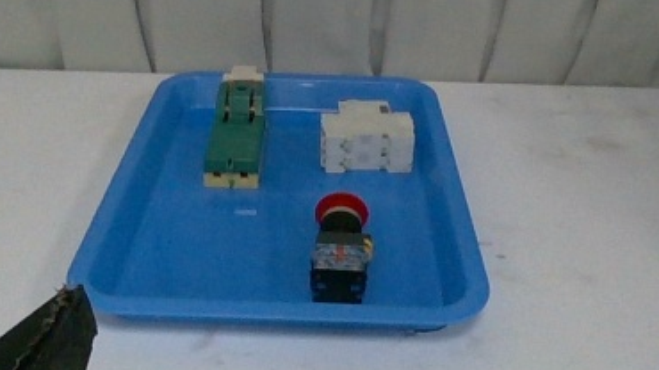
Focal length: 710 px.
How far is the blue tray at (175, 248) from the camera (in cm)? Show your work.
Actual size ~ 26.1 cm
Opposite edges: (105, 192), (465, 206)
Apparent size = sqrt((465 - 105)**2 + (206 - 192)**2) = 360 px
Distance from the camera = focal length * actual size / apparent size = 710 * 26.1 / 360 = 51.5 cm
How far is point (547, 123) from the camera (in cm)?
68.5
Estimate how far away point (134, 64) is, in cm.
74.5
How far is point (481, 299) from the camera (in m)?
0.437
